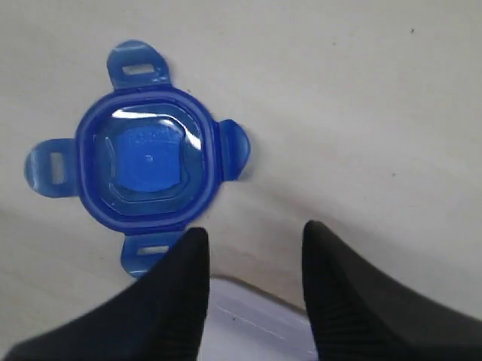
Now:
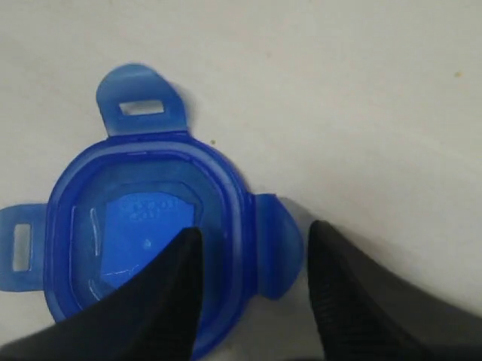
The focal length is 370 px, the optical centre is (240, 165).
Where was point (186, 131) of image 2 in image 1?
[170, 84]
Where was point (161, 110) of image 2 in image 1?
[152, 70]
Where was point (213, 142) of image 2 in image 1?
[189, 90]
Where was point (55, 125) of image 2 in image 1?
[72, 82]
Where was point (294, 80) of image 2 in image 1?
[240, 48]
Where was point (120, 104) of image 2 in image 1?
[123, 68]
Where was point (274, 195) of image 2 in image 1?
[231, 120]
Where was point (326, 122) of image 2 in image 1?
[261, 75]
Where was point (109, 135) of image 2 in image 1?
[115, 89]
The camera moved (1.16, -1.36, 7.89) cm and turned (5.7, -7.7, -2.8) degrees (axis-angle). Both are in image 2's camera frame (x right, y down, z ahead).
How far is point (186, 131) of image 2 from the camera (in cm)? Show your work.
Same point in image 1: (170, 84)
Lens distortion: small
Without the rotation = (170, 84) rotated by (-5.7, 7.7, 2.8) degrees = (224, 121)
Disparity in x = 224 − 186 = 38 px
Pixels from centre = 224 − 240 = -16 px
Depth = (focal length × move right − pixels from centre × move ahead) ÷ disparity = (370 × 1.16 − (-16) × 7.89) ÷ 38 = (429.2 − (-126.24)) ÷ 38 = 555.44 ÷ 38 = 14.6 cm
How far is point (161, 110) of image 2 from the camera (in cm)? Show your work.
Same point in image 1: (152, 70)
Lens distortion: small
Without the rotation = (152, 70) rotated by (-5.7, 7.7, 2.8) degrees = (208, 107)
Disparity in x = 208 − 161 = 47 px
Pixels from centre = 208 − 240 = -32 px
Depth = (focal length × move right − pixels from centre × move ahead) ÷ disparity = (370 × 1.16 − (-32) × 7.89) ÷ 47 = (429.2 − (-252.48)) ÷ 47 = 681.68 ÷ 47 = 14.5 cm
